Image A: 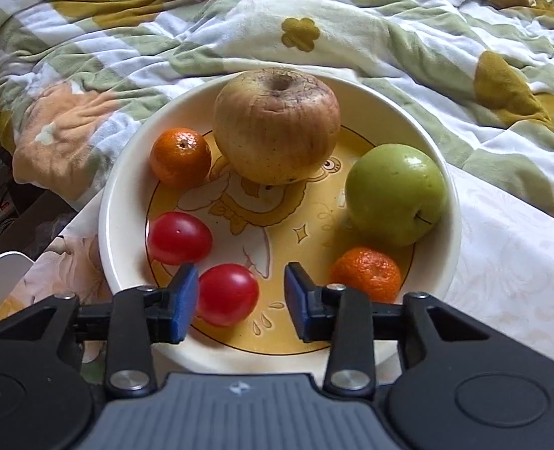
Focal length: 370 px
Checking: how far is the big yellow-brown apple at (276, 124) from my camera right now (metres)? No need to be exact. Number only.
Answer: 0.18
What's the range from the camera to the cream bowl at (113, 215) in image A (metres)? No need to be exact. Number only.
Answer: 0.19
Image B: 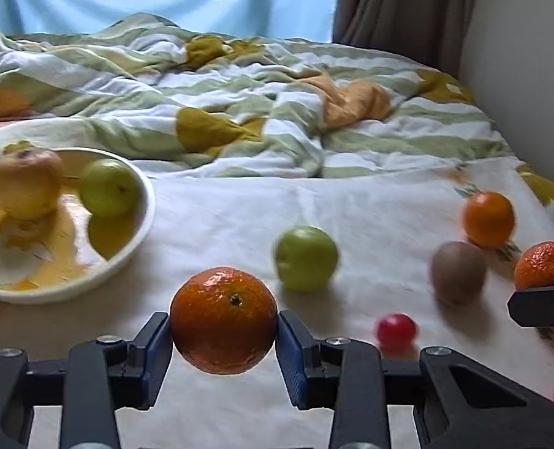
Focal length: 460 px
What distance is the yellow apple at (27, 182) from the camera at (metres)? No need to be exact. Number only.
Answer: 0.34
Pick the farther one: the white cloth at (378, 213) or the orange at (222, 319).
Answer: white cloth
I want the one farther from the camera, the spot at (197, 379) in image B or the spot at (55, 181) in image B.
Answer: spot at (55, 181) in image B
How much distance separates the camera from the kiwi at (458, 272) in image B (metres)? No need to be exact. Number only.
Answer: 0.35
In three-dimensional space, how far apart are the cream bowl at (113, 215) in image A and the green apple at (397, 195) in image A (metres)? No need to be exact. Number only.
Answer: 0.15
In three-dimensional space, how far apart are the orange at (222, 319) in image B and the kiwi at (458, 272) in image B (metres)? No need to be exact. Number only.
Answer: 0.28
